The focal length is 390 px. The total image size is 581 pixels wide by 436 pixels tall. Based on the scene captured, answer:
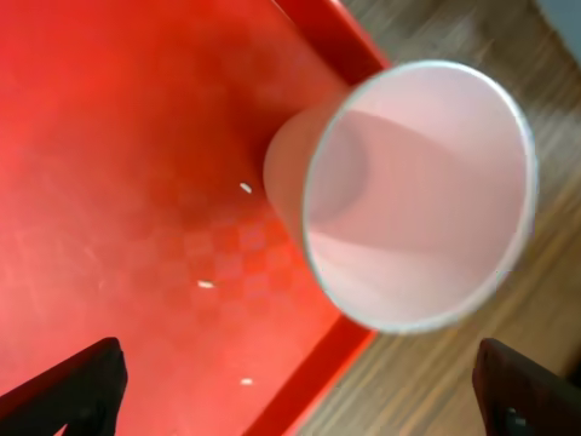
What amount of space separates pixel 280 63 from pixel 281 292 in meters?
0.11

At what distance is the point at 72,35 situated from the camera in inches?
5.71

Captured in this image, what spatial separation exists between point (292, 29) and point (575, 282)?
9.82 inches

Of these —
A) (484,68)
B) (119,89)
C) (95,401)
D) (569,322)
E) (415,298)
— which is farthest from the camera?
(569,322)

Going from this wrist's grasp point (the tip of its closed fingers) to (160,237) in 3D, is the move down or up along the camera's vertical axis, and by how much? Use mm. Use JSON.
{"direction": "up", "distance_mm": 25}

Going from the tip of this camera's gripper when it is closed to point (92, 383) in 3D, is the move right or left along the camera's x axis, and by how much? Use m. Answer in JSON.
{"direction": "left", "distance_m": 0.043}

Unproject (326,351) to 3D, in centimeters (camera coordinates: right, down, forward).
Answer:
(1.9, 7.1, 20.8)

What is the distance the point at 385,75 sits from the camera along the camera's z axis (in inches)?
3.63

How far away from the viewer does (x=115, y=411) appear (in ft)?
0.30

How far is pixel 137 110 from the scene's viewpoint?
0.517 ft

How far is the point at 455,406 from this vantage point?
256mm

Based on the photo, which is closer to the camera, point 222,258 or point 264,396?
point 222,258

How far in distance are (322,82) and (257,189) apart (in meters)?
0.06

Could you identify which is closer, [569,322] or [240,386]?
[240,386]

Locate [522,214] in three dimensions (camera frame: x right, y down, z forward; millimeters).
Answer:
(72, -1, 119)

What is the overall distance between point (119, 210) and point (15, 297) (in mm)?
55

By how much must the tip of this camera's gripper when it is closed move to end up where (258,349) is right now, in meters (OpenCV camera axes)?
(-0.018, 0.033, 0.105)

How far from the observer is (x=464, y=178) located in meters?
0.13

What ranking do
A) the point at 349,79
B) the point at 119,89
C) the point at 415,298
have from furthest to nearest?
1. the point at 349,79
2. the point at 119,89
3. the point at 415,298

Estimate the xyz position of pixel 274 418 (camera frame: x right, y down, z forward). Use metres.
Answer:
(-0.009, 0.106, 0.207)

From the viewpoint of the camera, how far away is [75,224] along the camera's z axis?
6.38 inches

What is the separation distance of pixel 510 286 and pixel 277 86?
0.19 m

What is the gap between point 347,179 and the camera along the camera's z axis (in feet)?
0.57

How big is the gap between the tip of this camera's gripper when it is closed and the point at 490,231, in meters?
0.08

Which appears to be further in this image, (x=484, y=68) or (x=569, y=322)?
(x=569, y=322)

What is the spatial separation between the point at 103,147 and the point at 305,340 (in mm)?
133

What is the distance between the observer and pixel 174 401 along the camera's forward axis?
0.19 meters
